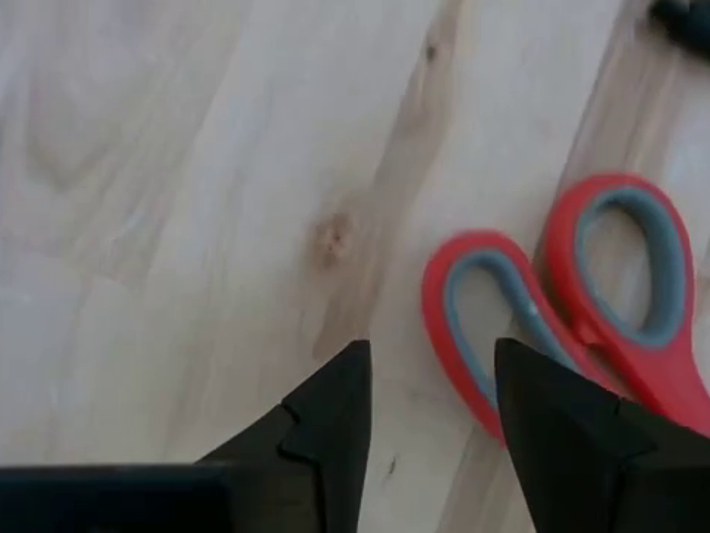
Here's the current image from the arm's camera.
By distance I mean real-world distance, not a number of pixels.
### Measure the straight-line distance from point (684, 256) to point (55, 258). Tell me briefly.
They're about 16.1 cm apart.

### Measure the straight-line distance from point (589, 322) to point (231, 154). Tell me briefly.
They're about 10.0 cm apart.

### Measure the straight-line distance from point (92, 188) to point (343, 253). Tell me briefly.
They're about 6.4 cm apart.

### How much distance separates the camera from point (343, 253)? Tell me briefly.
12.4 cm or so.

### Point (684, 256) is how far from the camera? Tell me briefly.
It's roughly 12.1 cm from the lens.

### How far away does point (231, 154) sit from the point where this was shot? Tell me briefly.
About 12.3 cm.

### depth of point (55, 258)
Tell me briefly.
Close to 12.2 cm.

